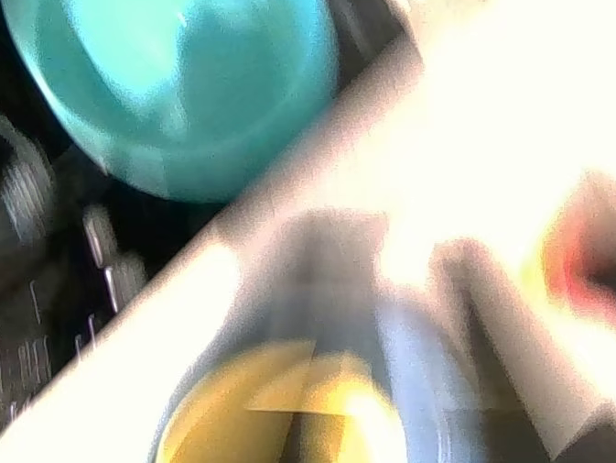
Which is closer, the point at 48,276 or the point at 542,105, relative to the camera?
the point at 48,276

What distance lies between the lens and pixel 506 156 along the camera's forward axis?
359 mm

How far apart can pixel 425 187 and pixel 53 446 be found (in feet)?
0.776

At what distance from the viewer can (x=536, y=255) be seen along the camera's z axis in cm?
36.3

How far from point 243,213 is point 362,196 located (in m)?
0.066

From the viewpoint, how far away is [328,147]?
317mm

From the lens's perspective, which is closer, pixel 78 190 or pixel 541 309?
pixel 78 190

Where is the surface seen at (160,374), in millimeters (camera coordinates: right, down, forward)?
(-75, 73, 302)

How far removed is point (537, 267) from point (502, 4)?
0.522ft

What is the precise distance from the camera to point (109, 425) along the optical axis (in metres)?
0.296

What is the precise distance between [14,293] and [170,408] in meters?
0.094

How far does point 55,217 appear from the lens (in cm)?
27.7

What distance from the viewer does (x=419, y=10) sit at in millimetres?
330

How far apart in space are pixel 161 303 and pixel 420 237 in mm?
148

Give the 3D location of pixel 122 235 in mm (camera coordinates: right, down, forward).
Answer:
(-89, 2, 288)

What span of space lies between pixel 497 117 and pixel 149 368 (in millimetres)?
243

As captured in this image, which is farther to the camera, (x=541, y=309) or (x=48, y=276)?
(x=541, y=309)

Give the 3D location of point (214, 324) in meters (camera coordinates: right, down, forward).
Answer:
(-0.048, 0.048, 0.309)

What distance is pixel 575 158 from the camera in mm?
365

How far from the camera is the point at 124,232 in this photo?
28.8 cm

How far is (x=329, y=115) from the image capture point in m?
0.316
